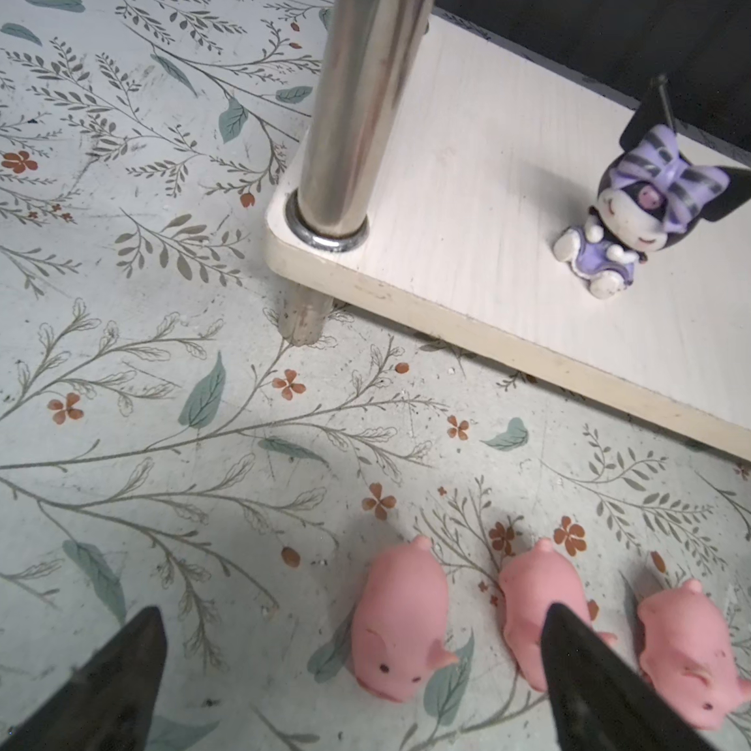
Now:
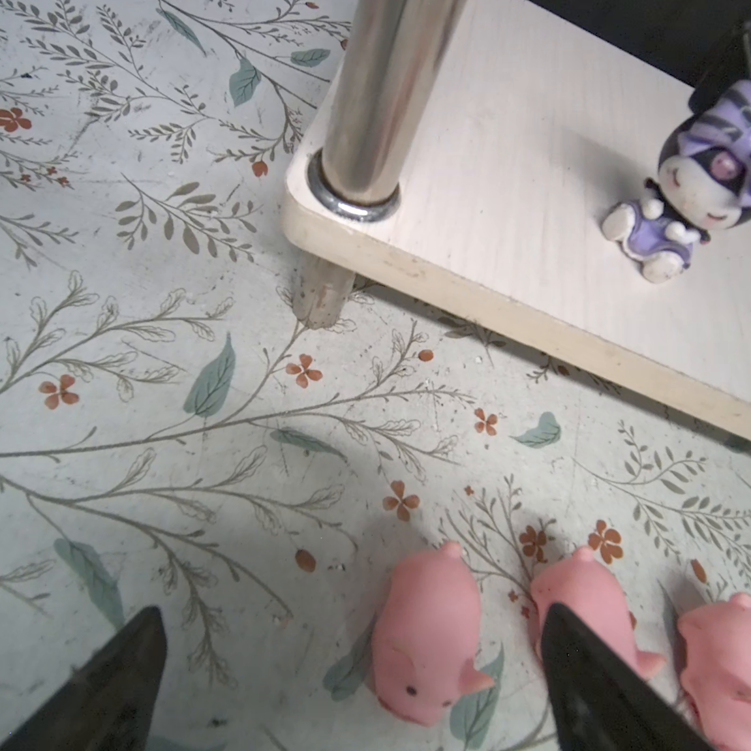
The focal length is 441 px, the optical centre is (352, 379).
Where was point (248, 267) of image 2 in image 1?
[237, 290]
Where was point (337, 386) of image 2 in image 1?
[319, 398]
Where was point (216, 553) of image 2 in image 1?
[209, 551]
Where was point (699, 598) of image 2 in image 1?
[658, 586]
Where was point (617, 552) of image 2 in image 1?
[581, 546]
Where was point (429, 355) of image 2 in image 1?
[405, 367]
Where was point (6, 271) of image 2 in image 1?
[16, 300]
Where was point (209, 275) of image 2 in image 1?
[201, 299]
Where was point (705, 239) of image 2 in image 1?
[643, 259]
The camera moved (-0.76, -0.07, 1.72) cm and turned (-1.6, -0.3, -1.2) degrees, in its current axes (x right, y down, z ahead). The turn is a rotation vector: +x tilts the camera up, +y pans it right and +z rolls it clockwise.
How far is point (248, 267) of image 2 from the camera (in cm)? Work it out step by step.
Match in image 1: (237, 290)
Lens distortion: small
Corrected for the turn = (237, 290) rotated by (1.6, 0.3, 1.2) degrees = (241, 275)
Shift in y = 275 - 267 = 8 px, too small to triangulate
Depth ≈ 19.6 cm
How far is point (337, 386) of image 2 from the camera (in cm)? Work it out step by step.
Match in image 1: (319, 398)
Lens distortion: small
Corrected for the turn = (319, 398) rotated by (1.6, 0.3, 1.2) degrees = (321, 385)
Shift in x = 321 - 337 = -16 px
Pixels from centre = 321 - 352 = -31 px
Depth = (focal length × move right - pixels from centre × move ahead) / shift = (441 × (-0.76) - (-31) × 1.72) / (-16) = (-335.16 - (-53.32)) / (-16) = -281.84 / (-16) = 17.6 cm
